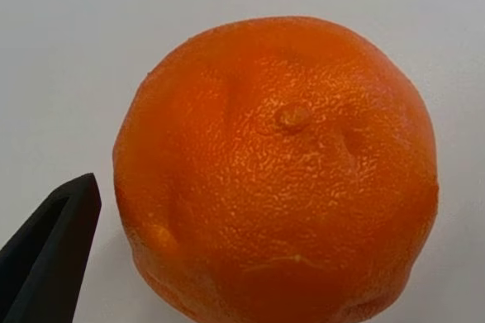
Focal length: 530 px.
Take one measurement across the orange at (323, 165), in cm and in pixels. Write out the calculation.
True size ≈ 6.6 cm
Endpoints: (122, 219), (434, 137)
Size in pixels = √((434 - 122)² + (219 - 137)²) = 323 px
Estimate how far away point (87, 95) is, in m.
0.178
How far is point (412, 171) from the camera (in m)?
0.103
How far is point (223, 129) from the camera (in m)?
0.096
